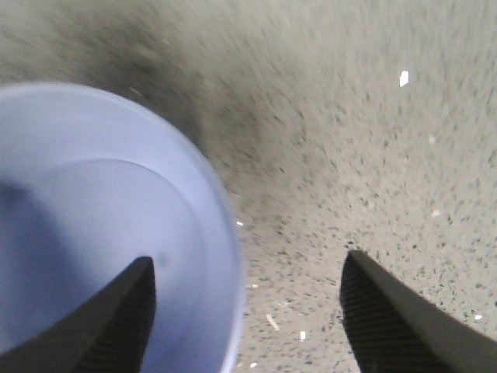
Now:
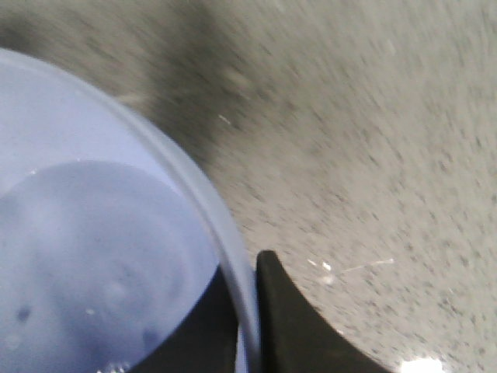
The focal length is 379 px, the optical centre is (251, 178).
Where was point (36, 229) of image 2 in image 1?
out of view
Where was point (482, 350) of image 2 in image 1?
hidden
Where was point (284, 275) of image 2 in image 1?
on the gripper
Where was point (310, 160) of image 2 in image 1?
[220, 126]
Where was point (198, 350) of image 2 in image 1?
on the gripper
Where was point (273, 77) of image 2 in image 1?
[182, 50]
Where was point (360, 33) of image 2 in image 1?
[259, 9]
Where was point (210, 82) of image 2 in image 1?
[120, 57]
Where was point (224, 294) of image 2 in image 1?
on the gripper
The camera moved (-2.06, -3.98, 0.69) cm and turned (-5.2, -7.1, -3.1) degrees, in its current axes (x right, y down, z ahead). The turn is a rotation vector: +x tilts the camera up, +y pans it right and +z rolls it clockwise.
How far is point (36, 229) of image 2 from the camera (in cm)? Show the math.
Match in image 1: out of view, so can't triangulate
Depth ≈ 16.4 cm
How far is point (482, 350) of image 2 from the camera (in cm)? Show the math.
Match in image 1: hidden, so can't triangulate
Depth ≈ 19.5 cm
